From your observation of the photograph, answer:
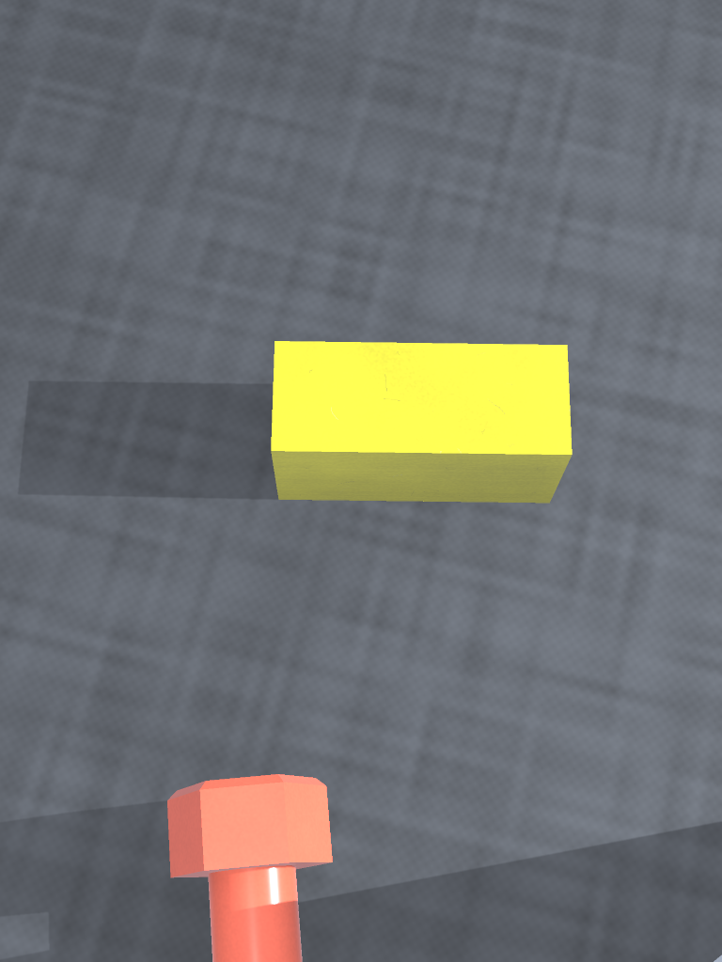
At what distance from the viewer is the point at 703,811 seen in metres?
0.32

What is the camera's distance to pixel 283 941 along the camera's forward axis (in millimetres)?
285

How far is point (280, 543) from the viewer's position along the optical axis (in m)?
0.34

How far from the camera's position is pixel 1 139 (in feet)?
1.23

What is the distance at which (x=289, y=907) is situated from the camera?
0.950ft

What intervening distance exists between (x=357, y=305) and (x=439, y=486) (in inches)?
2.36

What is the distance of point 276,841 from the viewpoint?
0.933ft

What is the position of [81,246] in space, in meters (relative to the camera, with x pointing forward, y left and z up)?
(0.364, 0.076, 0.064)

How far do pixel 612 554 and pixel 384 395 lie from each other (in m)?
0.07

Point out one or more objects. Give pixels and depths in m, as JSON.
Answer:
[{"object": "block", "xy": [420, 421], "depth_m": 0.310}]

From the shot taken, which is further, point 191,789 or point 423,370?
point 423,370

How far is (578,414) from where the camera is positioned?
0.35m

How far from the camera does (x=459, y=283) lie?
362 mm

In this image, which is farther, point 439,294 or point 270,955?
point 439,294

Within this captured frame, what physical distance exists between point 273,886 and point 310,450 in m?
0.10

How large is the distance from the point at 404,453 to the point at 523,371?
3.5cm

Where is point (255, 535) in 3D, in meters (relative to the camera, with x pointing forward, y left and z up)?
(0.339, 0.027, -0.014)

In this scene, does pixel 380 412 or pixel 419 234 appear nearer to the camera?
pixel 380 412
